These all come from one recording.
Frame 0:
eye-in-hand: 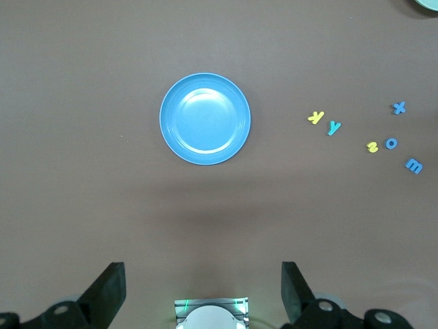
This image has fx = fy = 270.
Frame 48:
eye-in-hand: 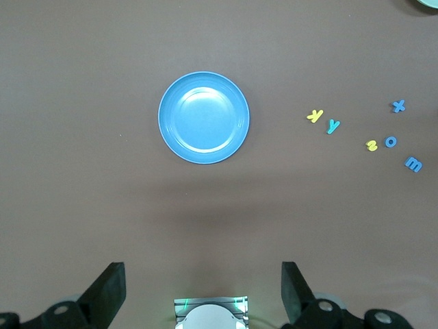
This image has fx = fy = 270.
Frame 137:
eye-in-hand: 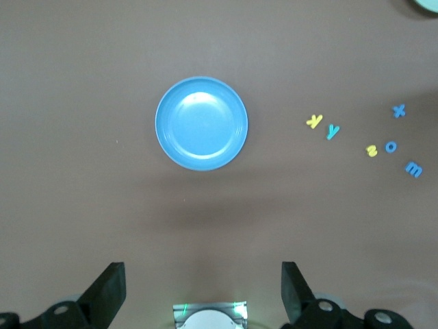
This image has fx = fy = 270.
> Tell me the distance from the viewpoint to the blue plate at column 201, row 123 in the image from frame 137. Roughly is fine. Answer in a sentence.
The camera is 58 cm from the blue plate at column 201, row 123 in the image from frame 137.
